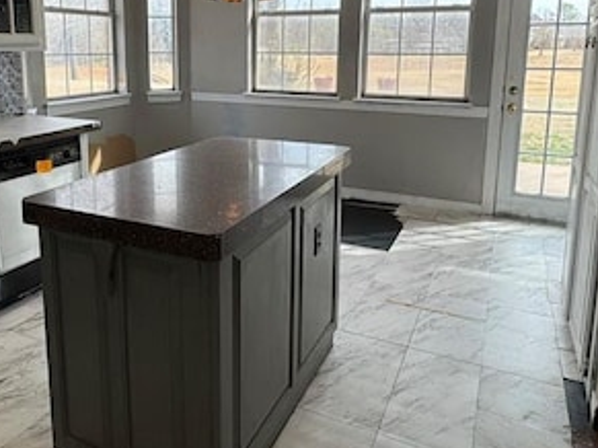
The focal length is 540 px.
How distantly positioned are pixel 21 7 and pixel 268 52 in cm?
243

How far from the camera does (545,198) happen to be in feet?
14.7

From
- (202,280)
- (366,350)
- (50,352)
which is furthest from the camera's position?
(366,350)

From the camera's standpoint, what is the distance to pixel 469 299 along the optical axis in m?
3.25

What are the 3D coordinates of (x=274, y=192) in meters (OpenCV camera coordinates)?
(-0.09, -0.11, 1.67)

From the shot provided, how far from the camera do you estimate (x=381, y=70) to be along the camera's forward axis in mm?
4619

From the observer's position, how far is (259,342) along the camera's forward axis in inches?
70.6

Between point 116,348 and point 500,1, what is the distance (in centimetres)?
380

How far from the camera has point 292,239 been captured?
6.36ft

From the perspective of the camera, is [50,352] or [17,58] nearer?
[50,352]

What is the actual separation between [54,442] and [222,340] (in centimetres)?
83

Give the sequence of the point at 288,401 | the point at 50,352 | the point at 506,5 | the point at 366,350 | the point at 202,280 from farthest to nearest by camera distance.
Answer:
the point at 506,5
the point at 366,350
the point at 288,401
the point at 50,352
the point at 202,280

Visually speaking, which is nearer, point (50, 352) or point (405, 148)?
point (50, 352)

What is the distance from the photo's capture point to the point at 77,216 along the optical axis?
1.44 m

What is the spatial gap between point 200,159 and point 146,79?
3.24 meters

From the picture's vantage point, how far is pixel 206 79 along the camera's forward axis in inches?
200

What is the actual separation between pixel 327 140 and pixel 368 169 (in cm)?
44

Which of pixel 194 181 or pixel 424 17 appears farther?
pixel 424 17

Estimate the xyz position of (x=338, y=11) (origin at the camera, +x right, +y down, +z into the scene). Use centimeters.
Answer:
(33, -186, 453)

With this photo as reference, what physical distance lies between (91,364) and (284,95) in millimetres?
3625

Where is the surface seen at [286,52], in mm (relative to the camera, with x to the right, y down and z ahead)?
(-129, -1603, 4830)

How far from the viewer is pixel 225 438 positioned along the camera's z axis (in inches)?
64.9

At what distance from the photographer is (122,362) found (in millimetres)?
1634
